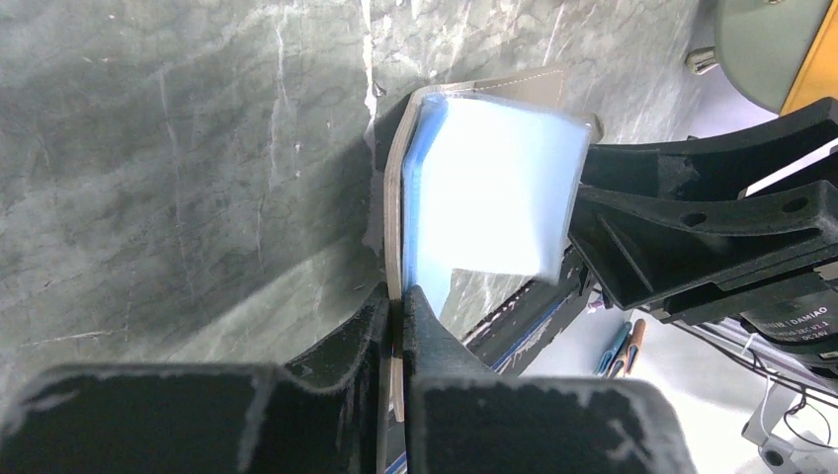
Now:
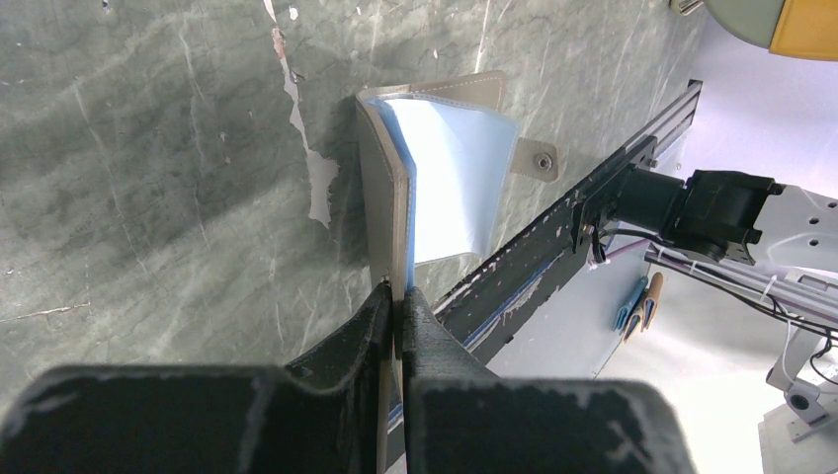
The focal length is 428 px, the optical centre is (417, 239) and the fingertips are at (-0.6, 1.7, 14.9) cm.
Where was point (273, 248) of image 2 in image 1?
[323, 275]
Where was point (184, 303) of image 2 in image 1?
[225, 331]
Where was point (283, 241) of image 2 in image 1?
[333, 267]
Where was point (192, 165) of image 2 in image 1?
[262, 175]
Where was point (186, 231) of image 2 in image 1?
[242, 249]
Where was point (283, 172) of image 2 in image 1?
[347, 191]
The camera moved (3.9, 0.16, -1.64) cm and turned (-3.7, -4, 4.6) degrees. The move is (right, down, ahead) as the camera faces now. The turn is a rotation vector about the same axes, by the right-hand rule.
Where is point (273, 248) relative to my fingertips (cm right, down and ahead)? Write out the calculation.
In image 1: (323, 275)
Lens distortion: small
Without the rotation = (323, 275) rotated by (3.7, 4, -4.6) degrees = (356, 253)
Shift in x = 356 - 273 = 83 px
Pixels from centre = 356 - 417 = -61 px
Depth = (focal length * move right - pixels from centre * move ahead) / shift = (428 * 3.9 - (-61) * (-1.64)) / 83 = (1669.2 - 100.04) / 83 = 1569.16 / 83 = 18.9 cm
Right of the camera = (x - centre x) * depth / focal length = (273 - 417) * 18.9 / 428 = -6.4 cm
Down from the camera = (y - centre y) * depth / focal length = (248 - 239) * 18.9 / 428 = 0.4 cm
Offset = (right, down, depth) - fingertips = (-6.4, 0.4, 18.9) - (-0.6, 1.7, 14.9) = (-5.8, -1.3, 4.0) cm
Between the fingers? no
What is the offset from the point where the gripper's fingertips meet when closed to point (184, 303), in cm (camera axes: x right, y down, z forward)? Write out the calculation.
In image 1: (225, 331)
Lens distortion: small
Without the rotation = (225, 331) rotated by (3.7, 4, -4.6) degrees = (268, 314)
Shift in x = 268 - 184 = 84 px
Pixels from centre = 268 - 417 = -149 px
Depth = (focal length * move right - pixels from centre * move ahead) / shift = (428 * 3.9 - (-149) * (-1.64)) / 84 = (1669.2 - 244.36) / 84 = 1424.84 / 84 = 17.0 cm
Right of the camera ≈ -9.4 cm
Down from the camera ≈ 2.6 cm
Offset = (right, down, depth) - fingertips = (-9.4, 2.6, 17.0) - (-0.6, 1.7, 14.9) = (-8.8, 0.9, 2.1) cm
Between the fingers? no
